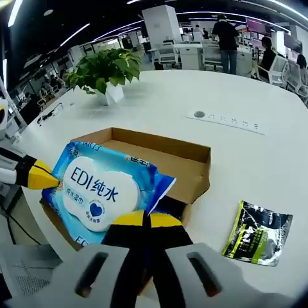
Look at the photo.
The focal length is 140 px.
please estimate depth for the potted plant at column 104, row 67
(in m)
0.483 metres
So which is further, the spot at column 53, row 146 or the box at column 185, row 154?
The spot at column 53, row 146
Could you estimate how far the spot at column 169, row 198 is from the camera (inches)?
7.6 inches
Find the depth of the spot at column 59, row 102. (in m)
1.117 metres
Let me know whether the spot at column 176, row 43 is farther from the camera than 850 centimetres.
No
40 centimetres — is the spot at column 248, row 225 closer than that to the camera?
Yes
